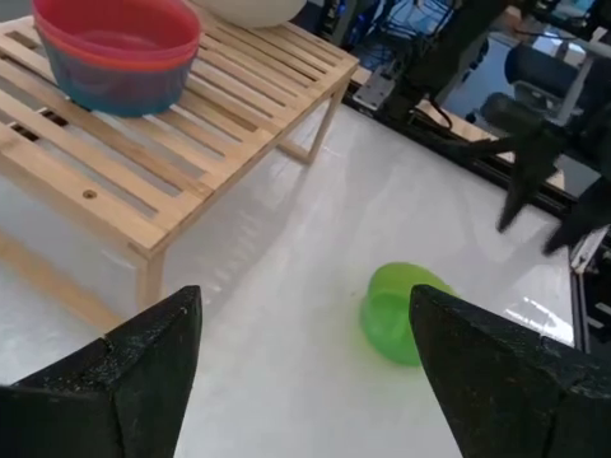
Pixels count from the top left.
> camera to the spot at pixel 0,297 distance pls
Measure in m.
0.360
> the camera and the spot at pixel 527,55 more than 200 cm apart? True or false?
true
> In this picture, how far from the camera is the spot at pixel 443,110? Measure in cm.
87.6
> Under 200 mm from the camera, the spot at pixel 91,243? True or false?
false
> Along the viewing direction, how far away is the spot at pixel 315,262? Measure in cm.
52.3
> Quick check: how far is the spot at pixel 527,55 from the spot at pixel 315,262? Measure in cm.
285.3
